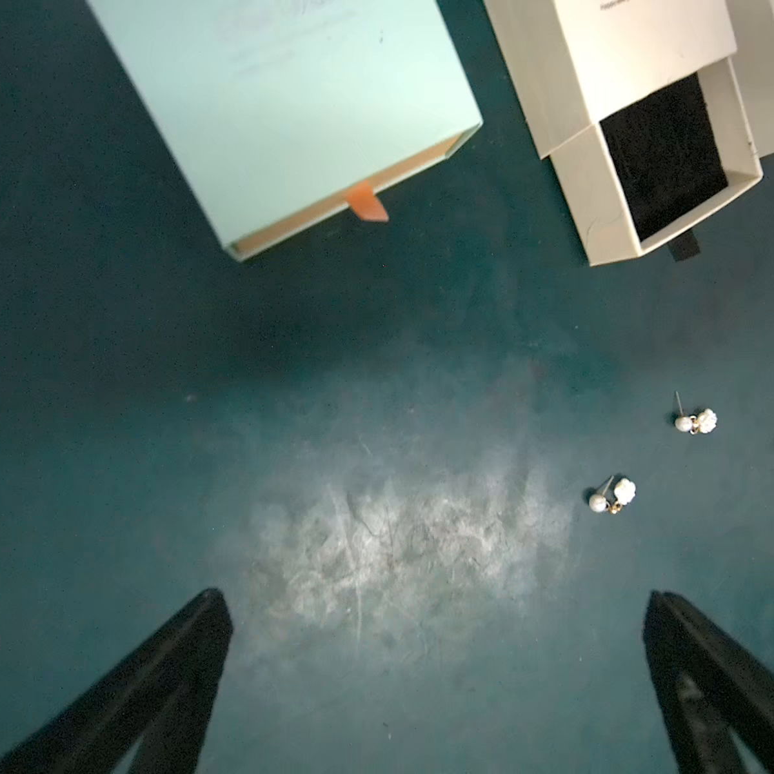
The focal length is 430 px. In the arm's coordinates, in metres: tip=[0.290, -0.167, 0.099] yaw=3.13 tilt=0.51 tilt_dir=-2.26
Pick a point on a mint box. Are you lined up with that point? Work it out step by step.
Mint box: at (289, 115)
Where the gripper would land: (370, 491)
Offset right in the picture ~ -0.027 m
Offset up in the picture ~ 0.117 m
Picture right, in the arm's axes = (cos(yaw), sin(yaw)) = (cos(3.13), sin(3.13)) = (-1.000, 0.012)
Picture up, in the arm's axes = (-sin(yaw), cos(yaw)) = (-0.012, -1.000)
Move = offset right * picture right + offset up * picture up = -0.027 * (-1.000, 0.012) + 0.117 * (-0.012, -1.000) = (0.026, -0.117) m
New position = tip + move = (0.290, -0.167) + (0.026, -0.117) = (0.316, -0.284) m
Distance to move = sqrt(0.026**2 + (-0.117)**2) = 0.120 m
Lined up (within 0.02 m)? 0.120 >= 0.02, so no
